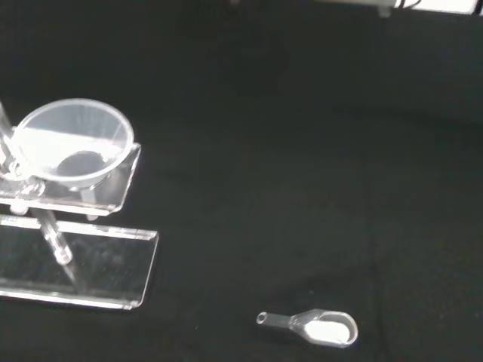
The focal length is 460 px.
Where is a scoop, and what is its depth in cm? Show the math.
Location: (313, 326)
Edge pixels: (256, 319), (357, 332)
Size in the image = sqrt((357 - 256)**2 + (332 - 319)**2) = 102 px
True size ~ 10.9 cm
Depth = focal length * true size / size in the image = 460 * 10.9 / 102 = 49.2 cm
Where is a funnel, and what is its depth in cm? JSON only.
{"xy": [72, 142], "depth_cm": 40.4}
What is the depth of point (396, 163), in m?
0.668
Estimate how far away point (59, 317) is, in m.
0.494
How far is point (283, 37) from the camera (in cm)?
84.6
